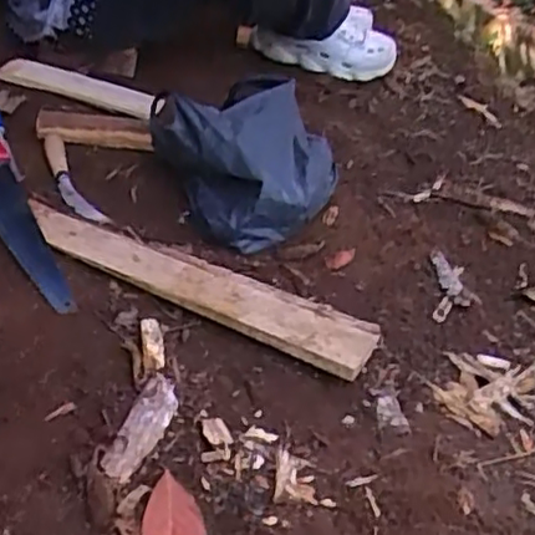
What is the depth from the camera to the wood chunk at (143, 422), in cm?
79.5
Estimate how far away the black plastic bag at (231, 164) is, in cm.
111.4
